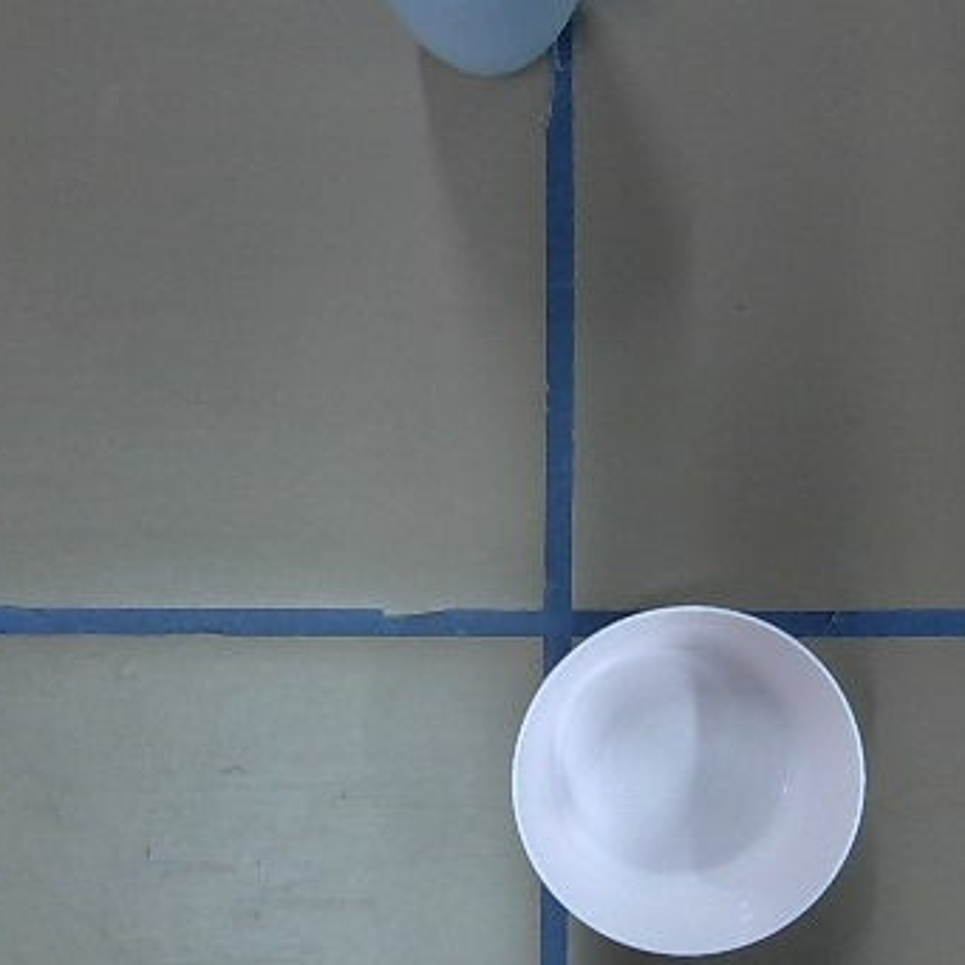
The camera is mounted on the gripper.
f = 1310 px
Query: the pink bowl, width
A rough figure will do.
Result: 5 in, roughly.
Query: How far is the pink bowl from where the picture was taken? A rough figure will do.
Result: The camera is 19 in from the pink bowl.
